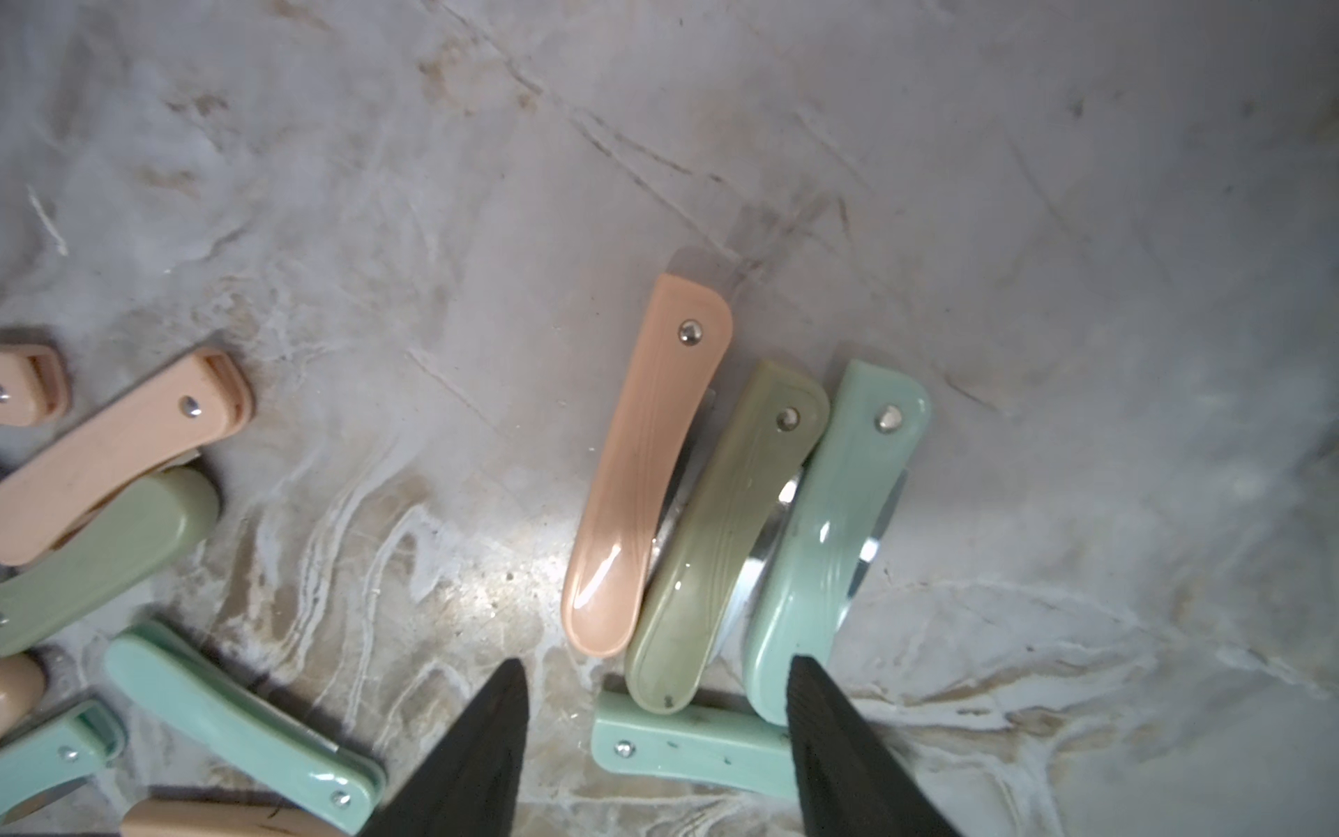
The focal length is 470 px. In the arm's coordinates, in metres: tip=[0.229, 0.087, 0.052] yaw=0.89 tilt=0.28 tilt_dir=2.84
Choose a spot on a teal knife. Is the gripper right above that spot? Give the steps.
Teal knife: at (155, 667)
Spot straight below the gripper: (674, 591)
Error right in the image ≈ -0.161 m
Error up in the image ≈ -0.033 m
Image right, in the arm's axes = (cos(yaw), sin(yaw)) = (cos(0.89), sin(0.89)) = (0.629, 0.777)
Image up, in the arm's axes = (-sin(yaw), cos(yaw)) = (-0.777, 0.629)
Move = error right × image right + error up × image up = -0.161 × (0.629, 0.777) + (-0.033) × (-0.777, 0.629) = (-0.076, -0.146) m
Goal = tip + move = (0.229, 0.087) + (-0.076, -0.146) = (0.153, -0.059) m
Length of the move = √((-0.076)² + (-0.146)²) = 0.165 m
Lined up (within 0.02 m)? 0.165 ≥ 0.02, so no
